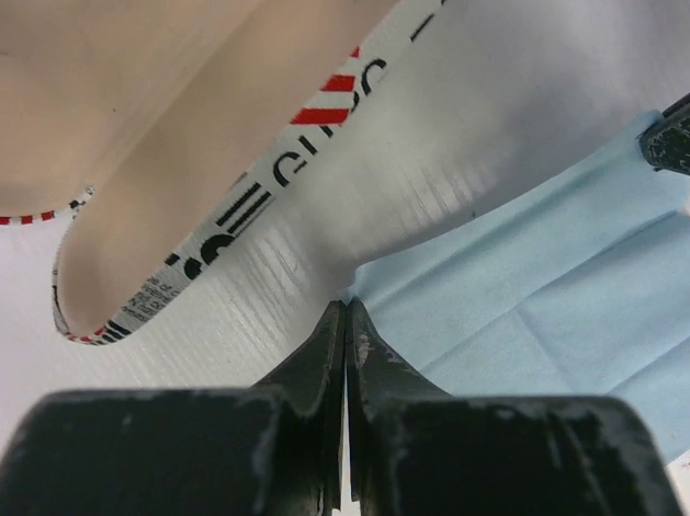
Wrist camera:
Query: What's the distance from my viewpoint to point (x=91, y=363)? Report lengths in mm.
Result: Around 160 mm.
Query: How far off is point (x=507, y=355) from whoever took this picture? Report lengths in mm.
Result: Maybe 155 mm.
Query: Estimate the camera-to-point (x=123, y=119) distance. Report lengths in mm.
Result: 145 mm.
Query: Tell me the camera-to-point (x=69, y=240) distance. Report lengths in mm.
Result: Estimated at 144 mm.
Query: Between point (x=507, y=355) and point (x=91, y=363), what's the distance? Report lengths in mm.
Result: Roughly 154 mm.
